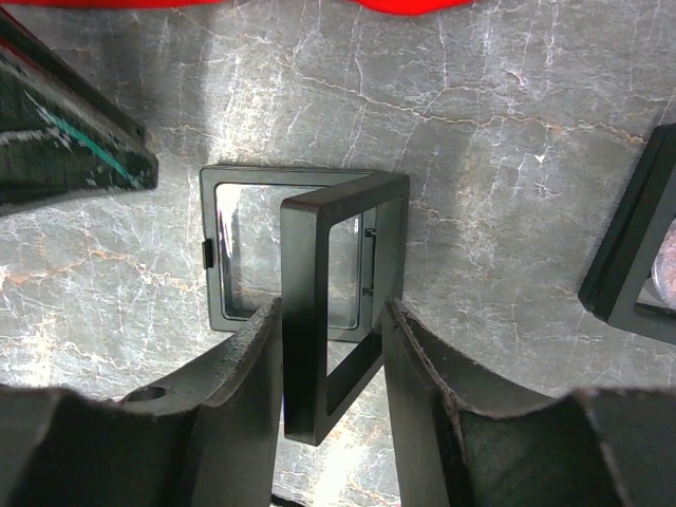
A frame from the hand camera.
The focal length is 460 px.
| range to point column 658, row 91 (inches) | 6 |
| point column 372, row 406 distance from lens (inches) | 8 |
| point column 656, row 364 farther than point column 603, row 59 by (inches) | 1 |
